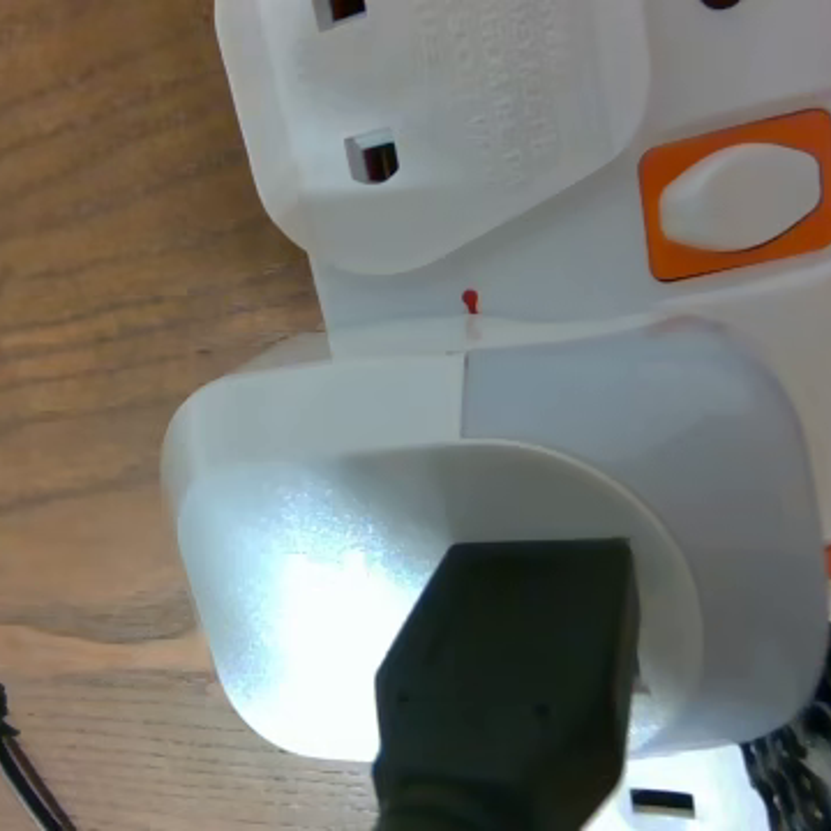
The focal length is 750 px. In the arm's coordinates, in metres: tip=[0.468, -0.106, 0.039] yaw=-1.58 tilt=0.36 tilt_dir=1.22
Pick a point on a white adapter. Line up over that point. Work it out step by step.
White adapter: at (358, 513)
Going straight down, the gripper lands at: (326, 687)
Gap right in the image ≈ 0.008 m
Gap up in the image ≈ 0.030 m
Image right, in the arm's axes = (cos(yaw), sin(yaw)) = (cos(-1.58), sin(-1.58)) = (-0.009, -1.000)
Image up, in the arm's axes = (-sin(yaw), cos(yaw)) = (1.000, -0.009)
Move = gap right × image right + gap up × image up = 0.008 × (-0.009, -1.000) + 0.030 × (1.000, -0.009) = (0.030, -0.008) m
Goal = tip + move = (0.468, -0.106) + (0.030, -0.008) = (0.498, -0.114) m
Length of the move = √(0.030² + (-0.008)²) = 0.031 m
Lined up before the move (within 0.02 m)? 0.031 ≥ 0.02, so no
